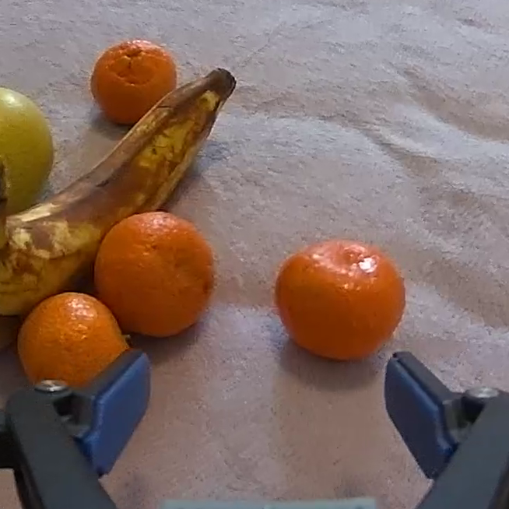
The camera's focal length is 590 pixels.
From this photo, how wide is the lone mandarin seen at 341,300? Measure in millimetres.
49 millimetres
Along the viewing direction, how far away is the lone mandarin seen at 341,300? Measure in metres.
0.206 metres
